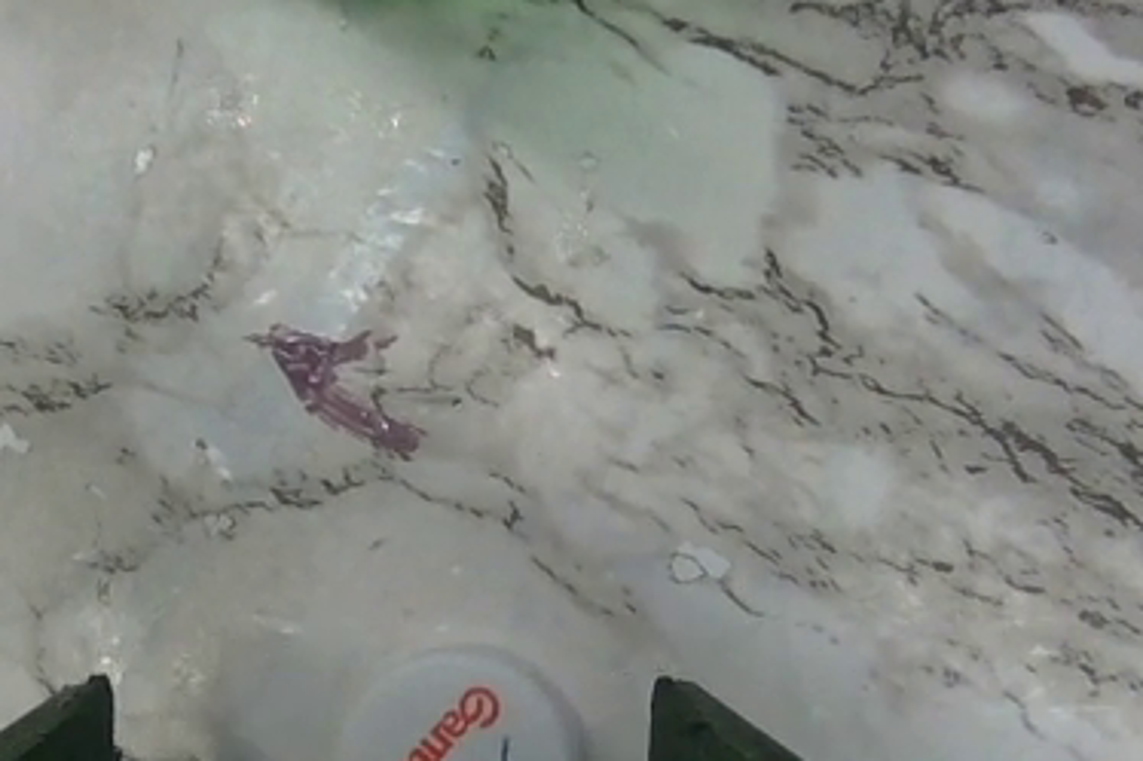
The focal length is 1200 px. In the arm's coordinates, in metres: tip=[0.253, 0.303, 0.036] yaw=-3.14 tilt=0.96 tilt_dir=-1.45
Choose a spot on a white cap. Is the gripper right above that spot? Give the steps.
White cap: pixel (459, 741)
Where the gripper would land: (389, 713)
Error right in the picture ≈ 0.010 m
Error up in the picture ≈ -0.004 m
Picture right, in the arm's axes = (cos(yaw), sin(yaw)) = (cos(-3.14), sin(-3.14)) = (-1.000, -0.002)
Picture up, in the arm's axes = (-sin(yaw), cos(yaw)) = (0.002, -1.000)
Move = error right × picture right + error up × picture up = 0.010 × (-1.000, -0.002) + (-0.004) × (0.002, -1.000) = (-0.010, 0.004) m
New position = tip + move = (0.253, 0.303) + (-0.010, 0.004) = (0.243, 0.307) m
Distance to move = √((-0.010)² + 0.004²) = 0.011 m
Lined up (within 0.02 m)? 0.011 < 0.02, so yes
